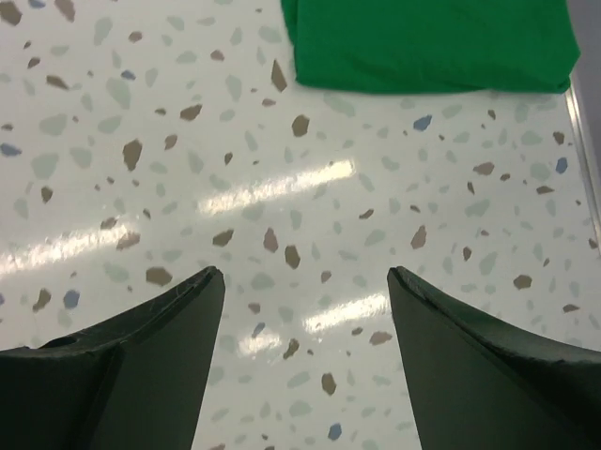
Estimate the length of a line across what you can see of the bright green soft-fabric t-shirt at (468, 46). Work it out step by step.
Actual size ≈ 24.4 cm
Edges: (294, 46), (577, 46)
Apparent size = 577 - 294 = 283 px
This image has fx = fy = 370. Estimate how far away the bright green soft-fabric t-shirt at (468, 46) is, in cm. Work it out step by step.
Distance = focal length × actual size / apparent size = 370 × 24.4 / 283 = 31.9 cm
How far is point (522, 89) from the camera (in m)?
0.326
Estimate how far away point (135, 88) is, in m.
0.298
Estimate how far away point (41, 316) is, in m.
0.295
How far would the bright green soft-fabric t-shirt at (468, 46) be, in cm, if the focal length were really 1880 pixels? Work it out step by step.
Distance = focal length × actual size / apparent size = 1880 × 24.4 / 283 = 162.1 cm
